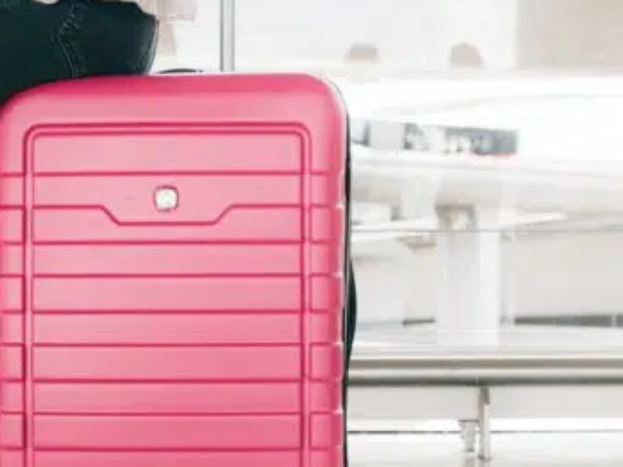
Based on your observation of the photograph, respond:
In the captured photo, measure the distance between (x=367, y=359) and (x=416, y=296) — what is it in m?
0.36

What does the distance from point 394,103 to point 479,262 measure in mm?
364

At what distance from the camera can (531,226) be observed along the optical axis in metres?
3.01

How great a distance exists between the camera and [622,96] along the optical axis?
3.03m

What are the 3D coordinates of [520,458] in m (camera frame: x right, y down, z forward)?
(0.38, 0.41, 2.70)

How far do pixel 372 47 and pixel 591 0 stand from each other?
0.45 m

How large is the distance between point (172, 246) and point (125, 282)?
0.06 m

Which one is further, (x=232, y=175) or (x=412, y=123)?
(x=412, y=123)

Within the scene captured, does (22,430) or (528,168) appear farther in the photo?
(528,168)

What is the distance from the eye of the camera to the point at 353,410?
2877mm

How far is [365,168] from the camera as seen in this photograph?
9.77 ft

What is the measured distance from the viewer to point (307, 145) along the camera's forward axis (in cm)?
151

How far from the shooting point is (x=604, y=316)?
3045mm

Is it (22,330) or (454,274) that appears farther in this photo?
(454,274)

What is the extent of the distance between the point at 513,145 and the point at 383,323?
17.4 inches

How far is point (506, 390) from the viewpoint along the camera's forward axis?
291cm

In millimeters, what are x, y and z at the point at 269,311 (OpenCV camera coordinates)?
(-43, 80, 1527)

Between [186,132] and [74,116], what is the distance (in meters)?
0.12

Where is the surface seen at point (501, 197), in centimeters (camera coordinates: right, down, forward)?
(38, -7, 301)

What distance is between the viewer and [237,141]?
151 cm

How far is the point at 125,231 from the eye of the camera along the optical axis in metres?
1.51
